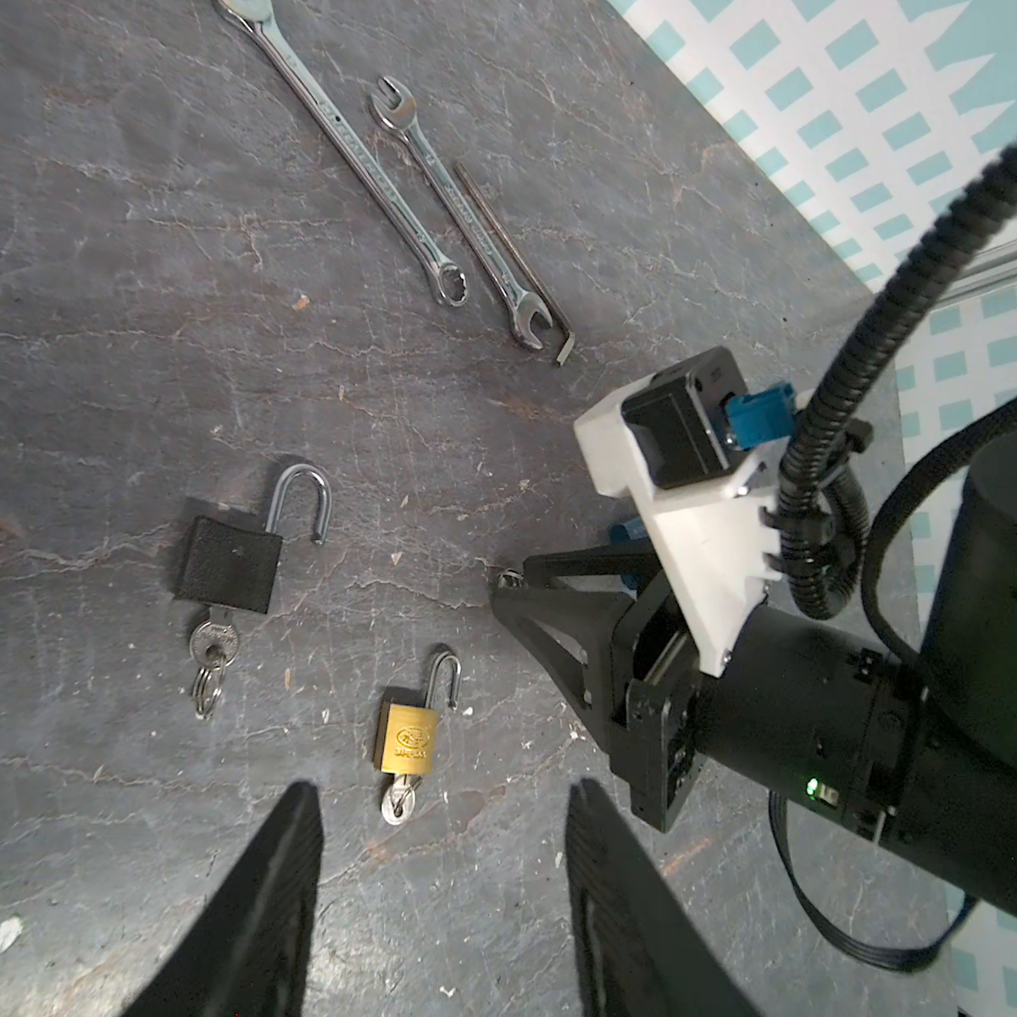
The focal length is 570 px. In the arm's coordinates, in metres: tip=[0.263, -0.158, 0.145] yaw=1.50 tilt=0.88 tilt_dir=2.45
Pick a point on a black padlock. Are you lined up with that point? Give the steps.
Black padlock: at (228, 564)
Spot straight below the gripper: (213, 715)
Offset right in the picture ≈ -0.002 m
Offset up in the picture ≈ 0.050 m
Picture right, in the arm's axes = (cos(yaw), sin(yaw)) = (cos(1.50), sin(1.50)) = (0.071, 0.997)
Picture up, in the arm's axes = (-sin(yaw), cos(yaw)) = (-0.997, 0.071)
Move = offset right * picture right + offset up * picture up = -0.002 * (0.071, 0.997) + 0.050 * (-0.997, 0.071) = (-0.050, 0.002) m
Goal = tip + move = (0.263, -0.158) + (-0.050, 0.002) = (0.213, -0.156) m
Distance to move = sqrt((-0.050)^2 + 0.002^2) = 0.050 m
Lined up (within 0.02 m)? 0.050 >= 0.02, so no
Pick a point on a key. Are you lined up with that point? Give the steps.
Key: at (397, 803)
Spot straight below the gripper: (213, 715)
Offset right in the picture ≈ 0.074 m
Offset up in the picture ≈ -0.038 m
Picture right, in the arm's axes = (cos(yaw), sin(yaw)) = (cos(1.50), sin(1.50)) = (0.071, 0.997)
Picture up, in the arm's axes = (-sin(yaw), cos(yaw)) = (-0.997, 0.071)
Move = offset right * picture right + offset up * picture up = 0.074 * (0.071, 0.997) + (-0.038) * (-0.997, 0.071) = (0.043, 0.071) m
Goal = tip + move = (0.263, -0.158) + (0.043, 0.071) = (0.306, -0.087) m
Distance to move = sqrt(0.043^2 + 0.071^2) = 0.083 m
Lined up (within 0.02 m)? 0.083 >= 0.02, so no
